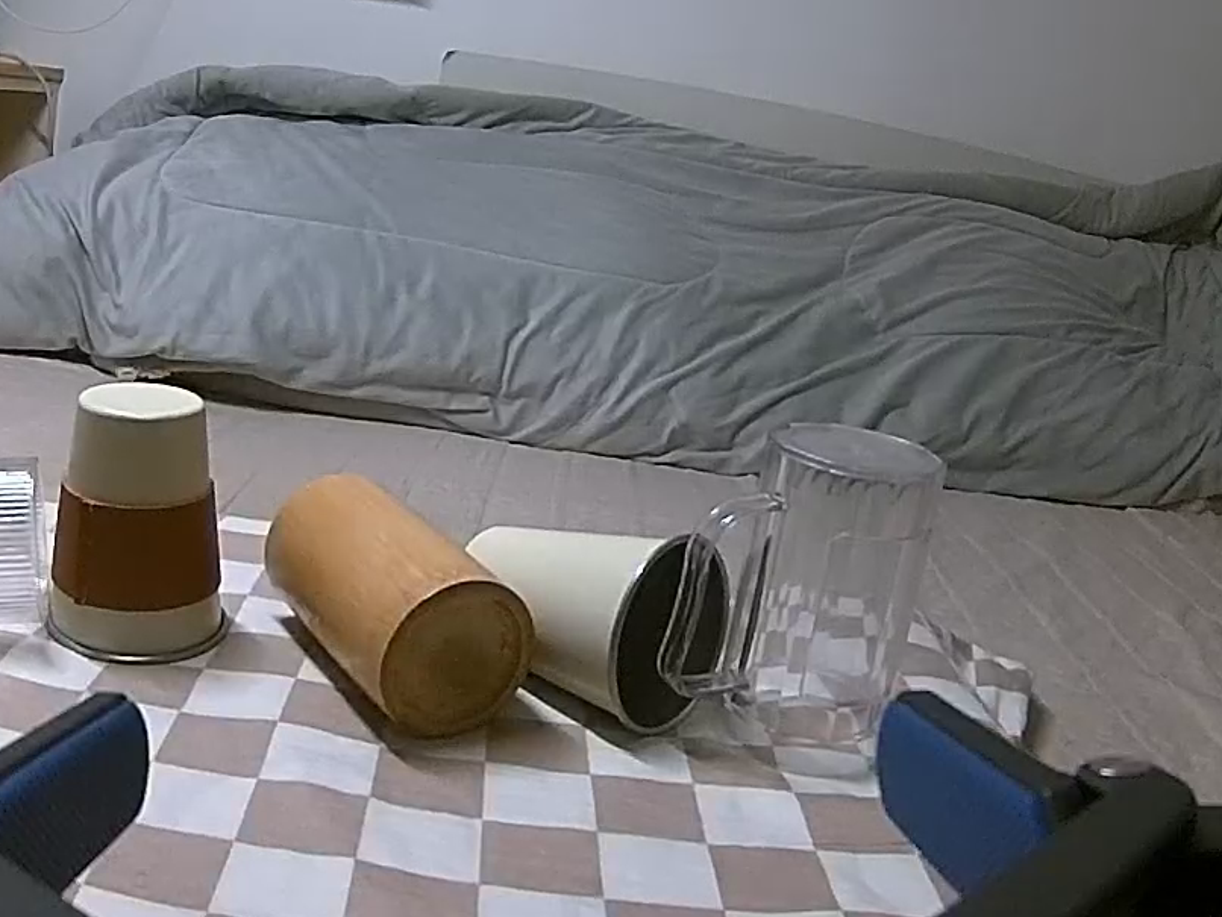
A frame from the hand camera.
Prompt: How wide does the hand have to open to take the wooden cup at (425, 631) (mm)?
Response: 64mm

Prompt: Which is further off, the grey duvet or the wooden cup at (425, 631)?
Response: the grey duvet

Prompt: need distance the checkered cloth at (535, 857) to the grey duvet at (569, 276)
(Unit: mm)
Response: 914mm

